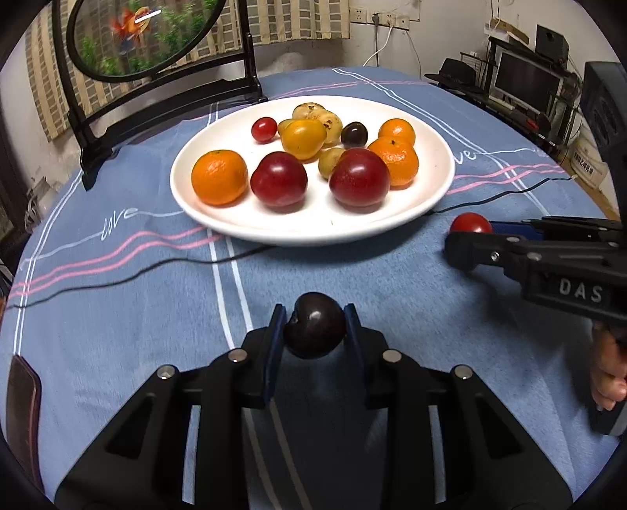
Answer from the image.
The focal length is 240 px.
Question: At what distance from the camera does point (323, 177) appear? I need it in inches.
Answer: 7.4

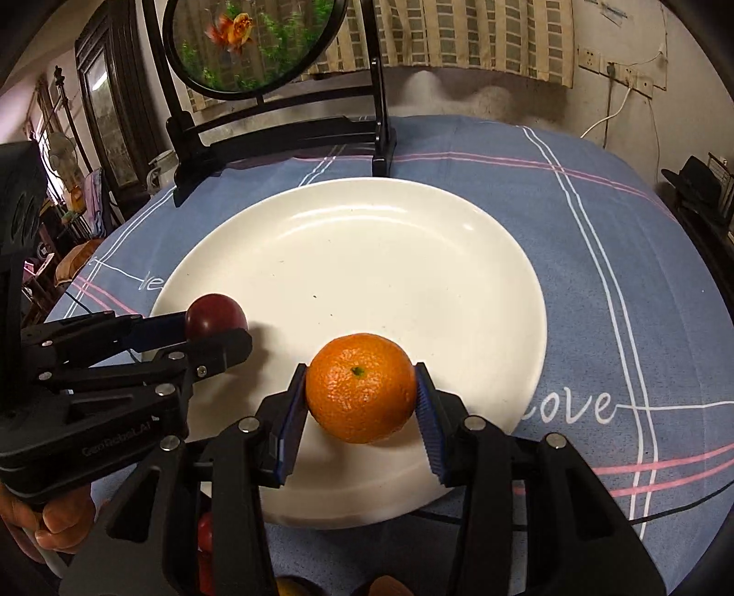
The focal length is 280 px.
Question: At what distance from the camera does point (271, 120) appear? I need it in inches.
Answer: 37.1

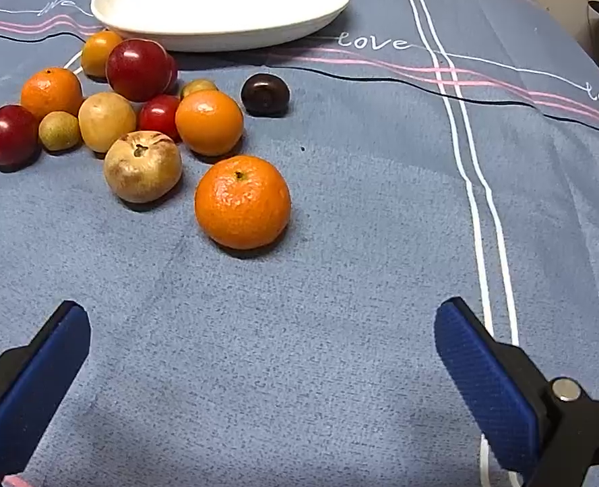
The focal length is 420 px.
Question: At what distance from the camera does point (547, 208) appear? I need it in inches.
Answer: 8.7

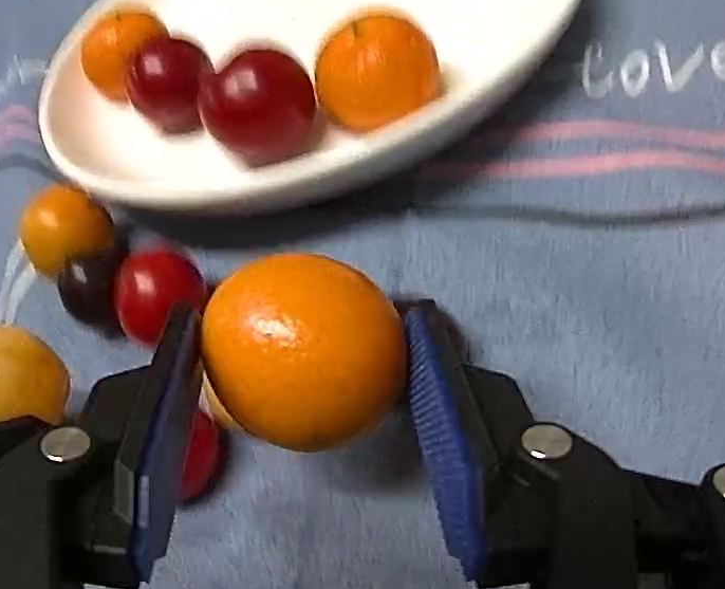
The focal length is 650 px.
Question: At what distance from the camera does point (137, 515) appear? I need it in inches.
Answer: 2.9

